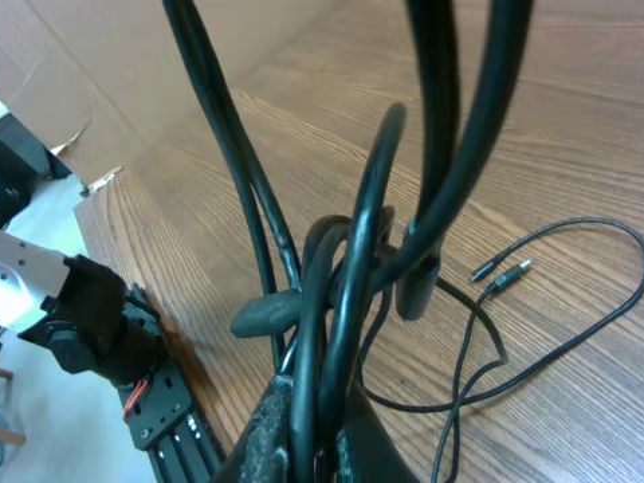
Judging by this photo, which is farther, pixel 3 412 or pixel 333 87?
pixel 3 412

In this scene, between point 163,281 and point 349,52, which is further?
point 349,52

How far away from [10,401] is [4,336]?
0.47m

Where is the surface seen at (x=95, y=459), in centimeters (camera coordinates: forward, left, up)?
(140.9, 72.9, -70.4)

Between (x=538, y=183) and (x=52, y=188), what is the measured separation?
3542 millimetres

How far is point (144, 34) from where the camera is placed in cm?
84.5

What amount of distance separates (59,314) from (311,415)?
37.2 cm

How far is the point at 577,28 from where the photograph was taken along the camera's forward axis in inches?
24.27

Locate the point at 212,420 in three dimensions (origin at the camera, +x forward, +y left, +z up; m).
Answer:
(0.441, 0.110, -0.181)

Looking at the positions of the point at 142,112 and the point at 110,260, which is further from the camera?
the point at 142,112

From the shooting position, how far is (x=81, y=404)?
159.3 cm

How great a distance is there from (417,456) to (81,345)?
12.04 inches

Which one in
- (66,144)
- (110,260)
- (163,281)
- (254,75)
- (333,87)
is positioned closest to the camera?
(163,281)

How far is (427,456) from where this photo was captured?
1.119ft

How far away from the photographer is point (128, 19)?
820mm

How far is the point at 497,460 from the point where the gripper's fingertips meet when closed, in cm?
28.9

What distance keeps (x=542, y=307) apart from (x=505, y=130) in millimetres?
257

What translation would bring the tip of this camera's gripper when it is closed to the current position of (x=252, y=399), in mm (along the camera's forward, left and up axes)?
(343, 71, -124)

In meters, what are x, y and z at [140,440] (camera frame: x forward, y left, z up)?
(0.425, 0.177, -0.194)

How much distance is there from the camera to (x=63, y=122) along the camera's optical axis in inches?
32.86

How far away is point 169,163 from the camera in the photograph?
2.821ft

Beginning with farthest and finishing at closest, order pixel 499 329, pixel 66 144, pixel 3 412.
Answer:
pixel 3 412 > pixel 66 144 > pixel 499 329

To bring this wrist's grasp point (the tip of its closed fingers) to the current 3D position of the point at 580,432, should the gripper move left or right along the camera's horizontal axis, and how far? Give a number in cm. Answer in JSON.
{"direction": "right", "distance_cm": 18.6}

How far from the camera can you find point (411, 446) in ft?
1.15

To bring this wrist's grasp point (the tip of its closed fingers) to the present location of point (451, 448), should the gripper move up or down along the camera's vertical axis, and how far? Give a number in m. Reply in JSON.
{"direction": "down", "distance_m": 0.128}

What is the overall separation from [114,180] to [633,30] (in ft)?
3.03

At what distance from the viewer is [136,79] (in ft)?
2.86
